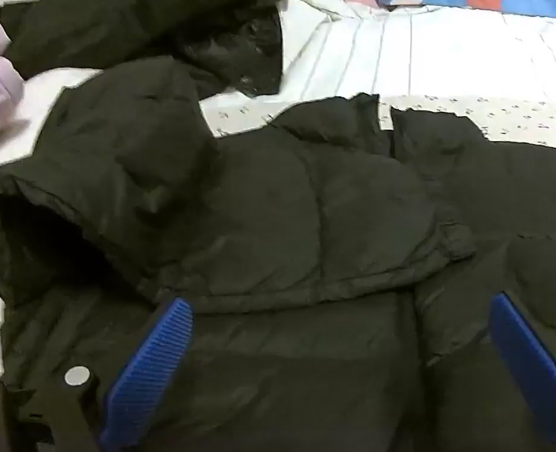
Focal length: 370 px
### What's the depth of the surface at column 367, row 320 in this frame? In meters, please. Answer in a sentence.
The camera is separated from the surface at column 367, row 320 by 0.174 m.

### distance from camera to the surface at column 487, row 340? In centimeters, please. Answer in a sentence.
From the viewpoint of this photo, the surface at column 487, row 340 is 14.7 cm away.

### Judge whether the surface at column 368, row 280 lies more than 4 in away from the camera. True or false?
True.

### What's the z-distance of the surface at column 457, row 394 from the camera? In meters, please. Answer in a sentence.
Looking through the camera, the surface at column 457, row 394 is about 0.131 m away.

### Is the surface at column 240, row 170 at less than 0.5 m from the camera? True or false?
True.

